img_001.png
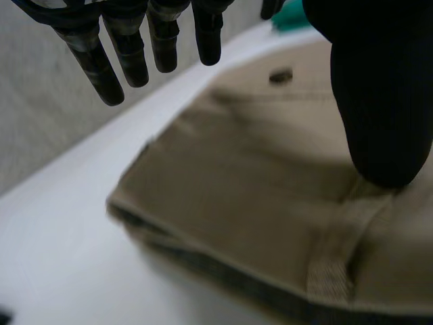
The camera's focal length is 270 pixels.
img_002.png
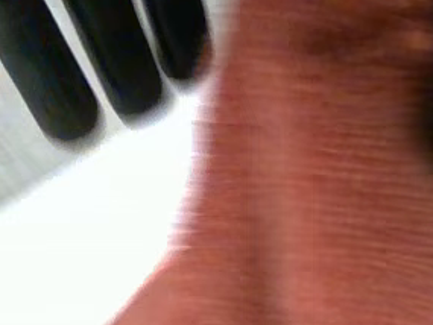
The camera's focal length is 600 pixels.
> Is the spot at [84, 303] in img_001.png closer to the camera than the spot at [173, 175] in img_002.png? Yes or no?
yes
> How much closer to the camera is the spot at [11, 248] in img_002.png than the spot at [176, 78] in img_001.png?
5.3 inches
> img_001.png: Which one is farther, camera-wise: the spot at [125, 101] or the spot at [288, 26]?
the spot at [125, 101]
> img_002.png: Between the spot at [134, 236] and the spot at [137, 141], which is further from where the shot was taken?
the spot at [137, 141]
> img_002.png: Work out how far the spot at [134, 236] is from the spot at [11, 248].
about 6.1 inches
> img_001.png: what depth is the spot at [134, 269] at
about 7.6 inches
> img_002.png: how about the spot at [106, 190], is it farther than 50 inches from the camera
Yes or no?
no
